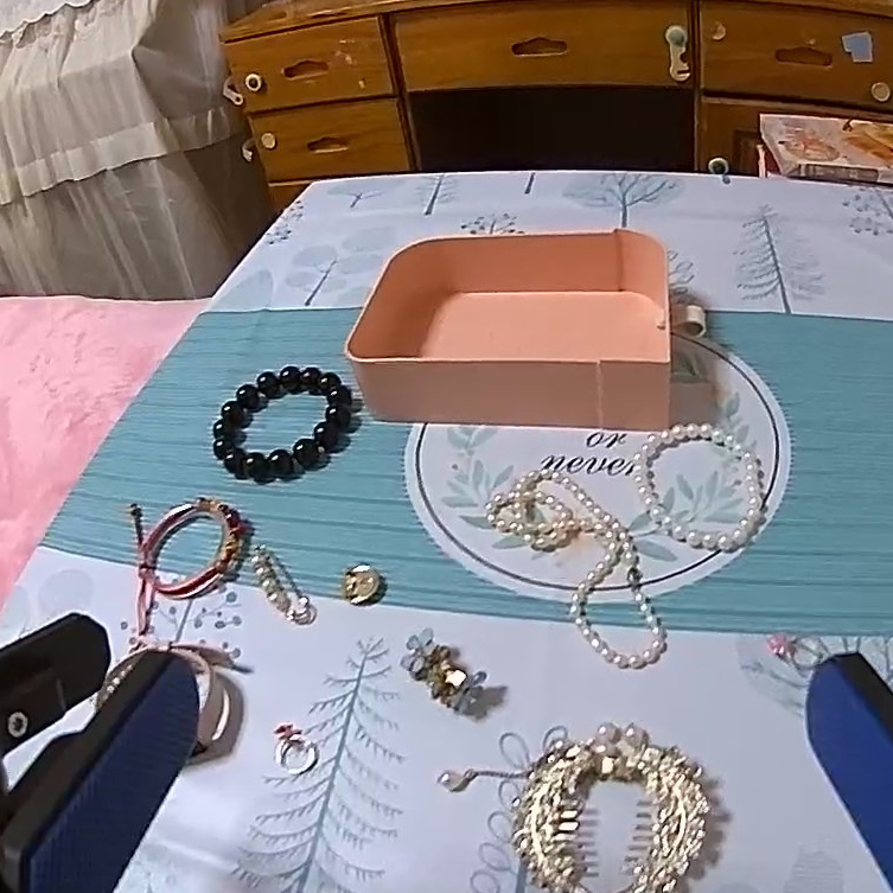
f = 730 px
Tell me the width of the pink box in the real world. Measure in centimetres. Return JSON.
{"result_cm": 19.1}
